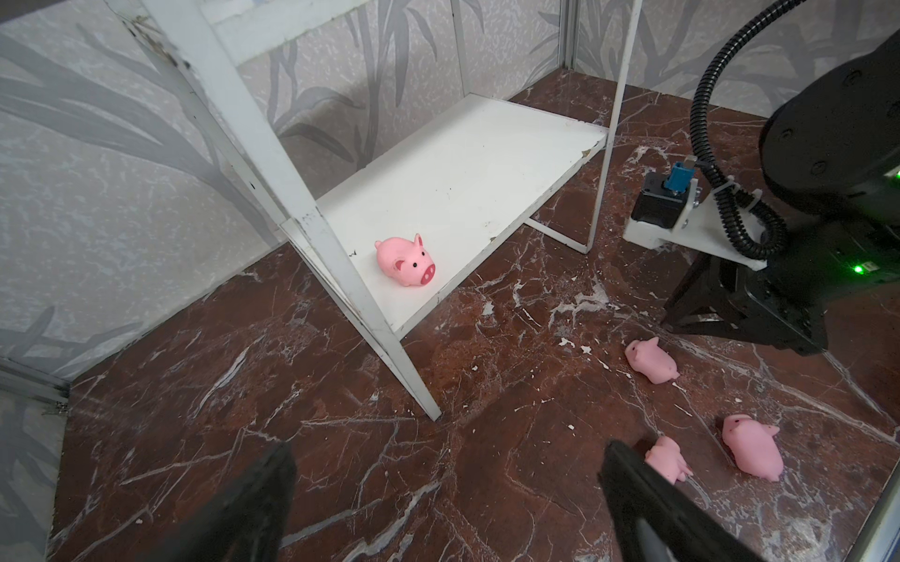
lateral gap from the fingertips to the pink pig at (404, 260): 3 cm left
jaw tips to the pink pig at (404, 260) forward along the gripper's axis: 15 cm
